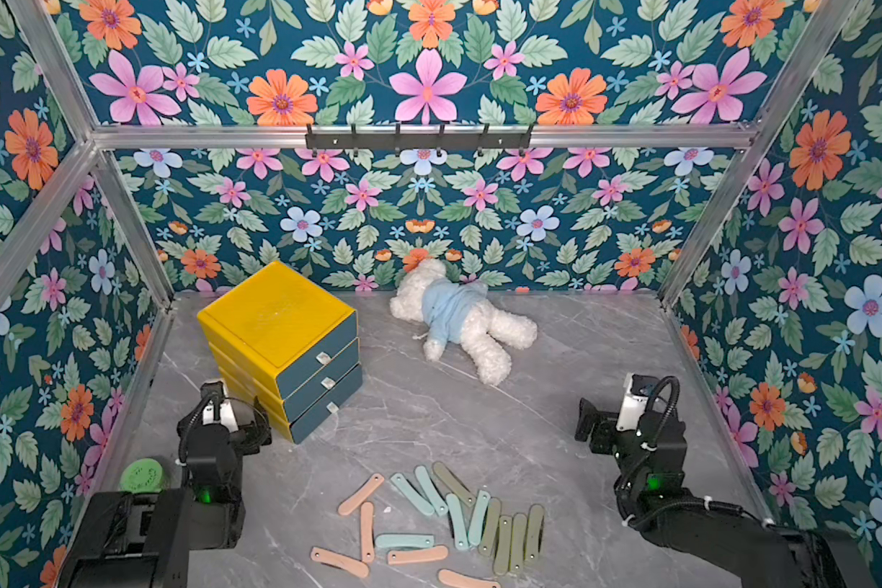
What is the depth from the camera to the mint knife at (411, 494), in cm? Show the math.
Real span ≈ 9.5 cm
Edges: (392, 474), (430, 515)
Span in pixels = sqrt((430 - 392)^2 + (515 - 474)^2) = 56 px
Focal length ≈ 530 px
Depth = focal length * real span / span in pixels = 530 * 9.5 / 56 = 89.9 cm
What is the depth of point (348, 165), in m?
1.012
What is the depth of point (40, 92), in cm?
85.4
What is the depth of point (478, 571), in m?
0.844
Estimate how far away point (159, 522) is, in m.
0.489
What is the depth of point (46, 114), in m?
0.857
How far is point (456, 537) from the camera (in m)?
0.870
